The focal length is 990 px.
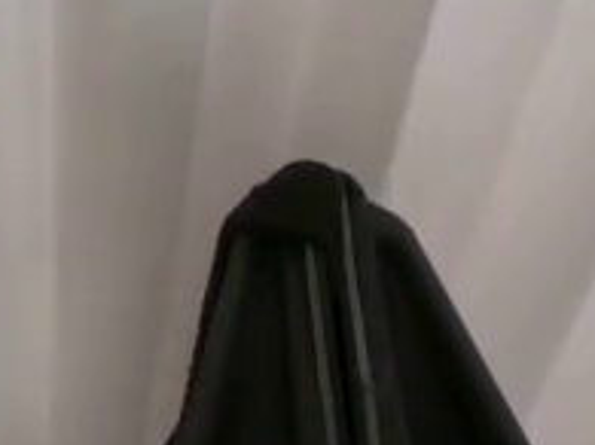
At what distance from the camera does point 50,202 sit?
2.836 ft

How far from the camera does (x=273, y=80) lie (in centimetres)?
70.2

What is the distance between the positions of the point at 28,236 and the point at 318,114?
12.11 inches

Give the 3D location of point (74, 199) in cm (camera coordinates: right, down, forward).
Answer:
(-18.8, -1.9, 83.1)

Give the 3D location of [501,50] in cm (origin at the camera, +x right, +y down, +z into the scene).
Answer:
(13.6, -11.4, 67.4)

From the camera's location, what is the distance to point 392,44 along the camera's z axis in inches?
26.50

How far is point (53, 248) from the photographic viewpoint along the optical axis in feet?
2.930

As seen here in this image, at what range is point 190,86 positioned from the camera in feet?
2.229

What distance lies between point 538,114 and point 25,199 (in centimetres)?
43.0

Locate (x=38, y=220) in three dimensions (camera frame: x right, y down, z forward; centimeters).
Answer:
(-23.1, -0.1, 87.2)

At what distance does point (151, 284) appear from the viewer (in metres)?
0.821

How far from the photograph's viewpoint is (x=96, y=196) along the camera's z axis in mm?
806

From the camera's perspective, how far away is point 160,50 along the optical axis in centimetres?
67.3

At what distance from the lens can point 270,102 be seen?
71.5cm
